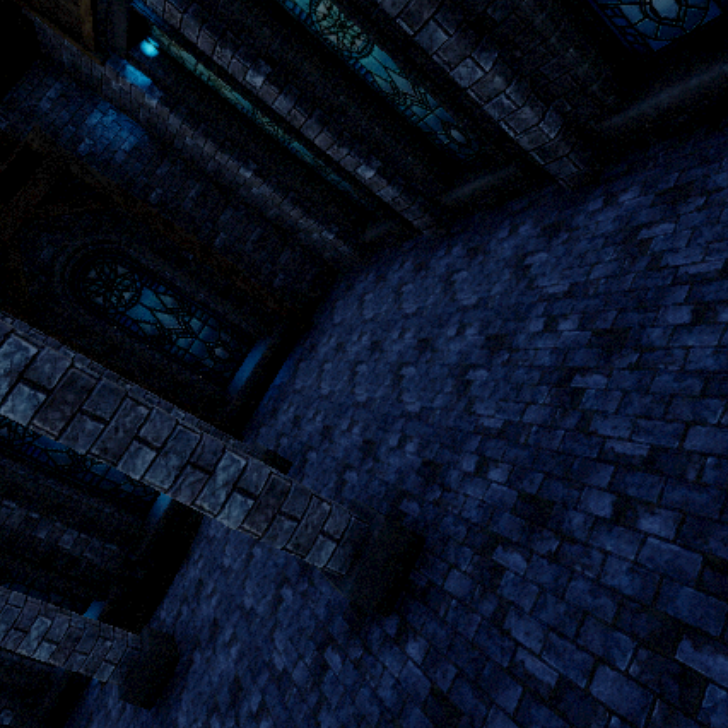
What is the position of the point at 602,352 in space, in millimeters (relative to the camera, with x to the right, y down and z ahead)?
(1924, -96, 4321)

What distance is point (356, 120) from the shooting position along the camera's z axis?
7.47 metres

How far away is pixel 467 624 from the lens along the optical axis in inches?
157

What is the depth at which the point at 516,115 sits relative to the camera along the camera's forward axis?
5.48 meters

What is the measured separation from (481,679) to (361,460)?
3.31 meters

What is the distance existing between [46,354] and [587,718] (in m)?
3.96

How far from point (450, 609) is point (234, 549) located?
5.16 m

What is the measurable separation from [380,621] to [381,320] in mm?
4949

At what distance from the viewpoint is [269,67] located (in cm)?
731

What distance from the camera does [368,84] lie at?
23.1 ft

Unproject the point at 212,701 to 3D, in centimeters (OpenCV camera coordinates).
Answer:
(-172, 386, 650)

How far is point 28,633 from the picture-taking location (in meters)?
7.24

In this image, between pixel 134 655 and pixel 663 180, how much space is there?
341 inches

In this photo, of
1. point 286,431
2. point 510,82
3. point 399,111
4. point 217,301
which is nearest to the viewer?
point 510,82

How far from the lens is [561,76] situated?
5108 mm

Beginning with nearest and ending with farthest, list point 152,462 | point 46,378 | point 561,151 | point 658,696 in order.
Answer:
1. point 658,696
2. point 46,378
3. point 152,462
4. point 561,151

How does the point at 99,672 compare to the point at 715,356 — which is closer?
the point at 715,356

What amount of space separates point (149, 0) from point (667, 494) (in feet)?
26.4

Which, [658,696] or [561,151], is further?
[561,151]

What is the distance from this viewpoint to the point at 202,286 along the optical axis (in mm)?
11331

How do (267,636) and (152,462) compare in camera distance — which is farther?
(267,636)

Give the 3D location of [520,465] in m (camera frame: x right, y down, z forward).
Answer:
(1.27, 0.81, 4.41)

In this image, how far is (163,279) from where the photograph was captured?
11579 mm
